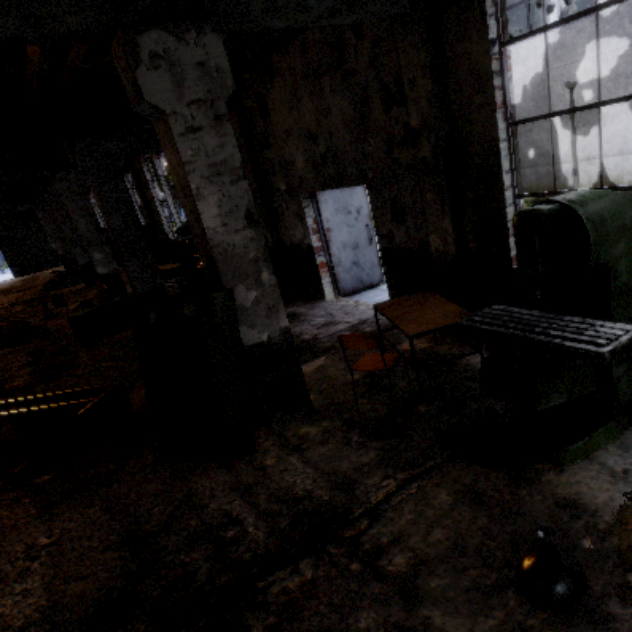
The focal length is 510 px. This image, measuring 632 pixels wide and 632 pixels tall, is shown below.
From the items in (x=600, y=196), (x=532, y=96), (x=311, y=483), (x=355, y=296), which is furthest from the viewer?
(x=532, y=96)

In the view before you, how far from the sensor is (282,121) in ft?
33.2

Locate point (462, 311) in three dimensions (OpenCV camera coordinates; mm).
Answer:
(1679, -39, 5628)

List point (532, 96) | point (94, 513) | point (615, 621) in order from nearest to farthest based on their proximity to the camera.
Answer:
point (615, 621)
point (94, 513)
point (532, 96)

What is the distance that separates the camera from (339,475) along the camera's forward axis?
4.57m

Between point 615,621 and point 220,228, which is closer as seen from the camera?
point 615,621

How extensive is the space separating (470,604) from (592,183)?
618 inches

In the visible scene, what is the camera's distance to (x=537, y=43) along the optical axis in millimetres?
15718

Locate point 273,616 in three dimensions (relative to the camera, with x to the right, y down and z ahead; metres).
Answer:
(-0.27, 1.98, 3.20)

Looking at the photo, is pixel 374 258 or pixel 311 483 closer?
pixel 311 483

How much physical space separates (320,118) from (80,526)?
6.96m

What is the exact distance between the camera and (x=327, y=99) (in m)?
8.58

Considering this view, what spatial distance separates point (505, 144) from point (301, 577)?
5.00 m

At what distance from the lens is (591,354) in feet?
10.8

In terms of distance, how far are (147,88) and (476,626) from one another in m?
4.86

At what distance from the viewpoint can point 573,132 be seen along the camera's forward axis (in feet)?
40.7

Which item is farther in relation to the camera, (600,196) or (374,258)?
(374,258)

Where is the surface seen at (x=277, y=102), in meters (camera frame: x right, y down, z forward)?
(-0.60, -3.83, 10.05)

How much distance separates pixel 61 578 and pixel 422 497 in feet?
9.89

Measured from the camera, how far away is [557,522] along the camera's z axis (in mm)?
3240

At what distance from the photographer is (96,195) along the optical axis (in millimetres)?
10437

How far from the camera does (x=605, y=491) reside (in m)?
3.40

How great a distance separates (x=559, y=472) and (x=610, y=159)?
14.0 metres
